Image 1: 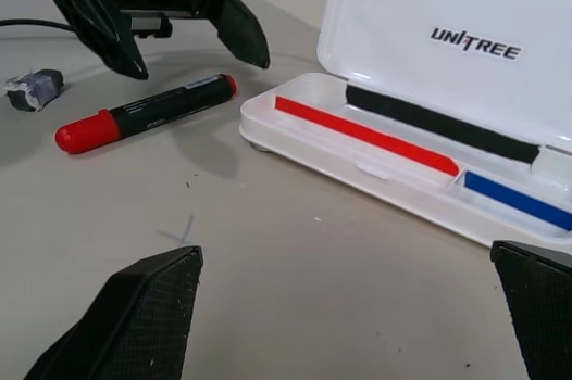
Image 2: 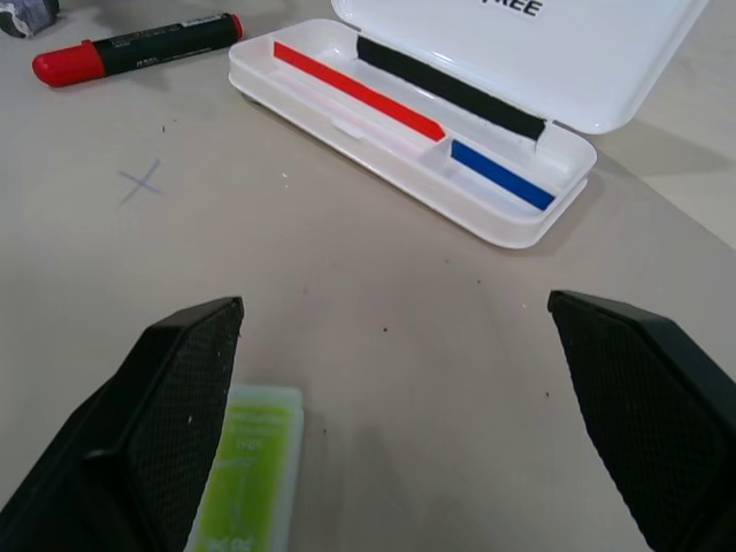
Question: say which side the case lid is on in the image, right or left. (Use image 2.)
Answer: Right.

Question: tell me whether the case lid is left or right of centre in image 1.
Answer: Right.

